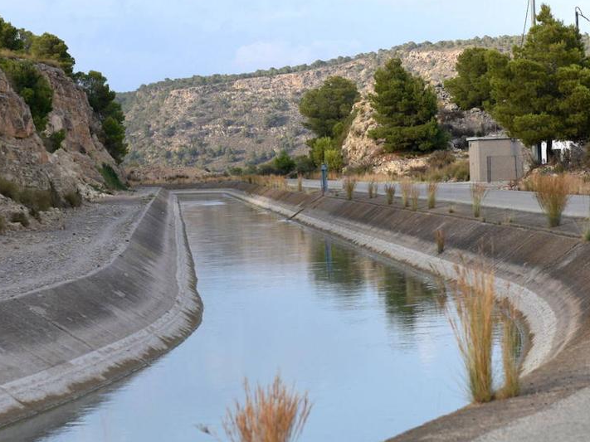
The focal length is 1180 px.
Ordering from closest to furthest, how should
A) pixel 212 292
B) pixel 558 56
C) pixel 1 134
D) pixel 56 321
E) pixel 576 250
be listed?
pixel 56 321
pixel 576 250
pixel 212 292
pixel 1 134
pixel 558 56

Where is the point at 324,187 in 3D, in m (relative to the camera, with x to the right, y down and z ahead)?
(1.47, -1.63, 57.96)

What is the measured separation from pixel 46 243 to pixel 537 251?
535 inches

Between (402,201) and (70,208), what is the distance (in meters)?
15.6

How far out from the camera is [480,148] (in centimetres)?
5991

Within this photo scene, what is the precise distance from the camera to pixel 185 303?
24.2 metres

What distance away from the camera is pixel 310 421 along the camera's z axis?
13.0 metres

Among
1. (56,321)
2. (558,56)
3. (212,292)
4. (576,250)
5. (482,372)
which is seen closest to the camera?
(482,372)

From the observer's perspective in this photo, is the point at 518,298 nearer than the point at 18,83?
Yes

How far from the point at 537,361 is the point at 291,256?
21.0 meters

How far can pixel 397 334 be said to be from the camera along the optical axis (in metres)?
19.8

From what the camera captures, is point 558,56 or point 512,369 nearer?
point 512,369

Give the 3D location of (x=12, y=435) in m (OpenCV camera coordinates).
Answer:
(-3.17, 2.41, 13.10)

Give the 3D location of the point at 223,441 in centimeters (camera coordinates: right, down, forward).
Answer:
(-74, 229, 1215)

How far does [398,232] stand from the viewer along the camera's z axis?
1425 inches

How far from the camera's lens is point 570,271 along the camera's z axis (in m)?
20.6

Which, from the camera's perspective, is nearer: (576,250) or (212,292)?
(576,250)

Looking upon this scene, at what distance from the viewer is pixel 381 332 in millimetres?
20092

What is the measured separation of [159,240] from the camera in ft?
119

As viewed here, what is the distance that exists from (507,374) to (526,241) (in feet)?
54.0

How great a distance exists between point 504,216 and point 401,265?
12.1 feet

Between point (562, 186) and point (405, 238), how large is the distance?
8032 millimetres

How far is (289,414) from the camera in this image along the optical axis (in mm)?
7299
